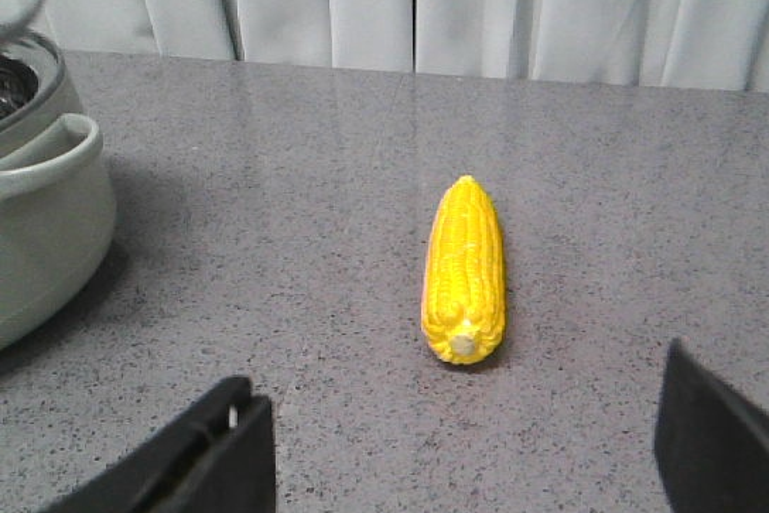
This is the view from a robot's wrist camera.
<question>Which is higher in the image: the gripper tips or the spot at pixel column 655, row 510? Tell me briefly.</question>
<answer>In the image, the gripper tips appear higher than the spot at pixel column 655, row 510.</answer>
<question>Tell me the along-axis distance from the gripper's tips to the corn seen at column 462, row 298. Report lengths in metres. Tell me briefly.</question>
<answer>Looks like 0.250 metres.</answer>
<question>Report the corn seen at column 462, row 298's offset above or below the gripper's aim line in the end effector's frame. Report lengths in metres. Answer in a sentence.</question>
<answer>Go 0.101 metres down.</answer>
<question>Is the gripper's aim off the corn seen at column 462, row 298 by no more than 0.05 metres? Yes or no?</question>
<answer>No</answer>
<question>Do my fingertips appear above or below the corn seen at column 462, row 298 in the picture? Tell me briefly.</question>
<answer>The fingertips appear below the corn seen at column 462, row 298 in the picture.</answer>
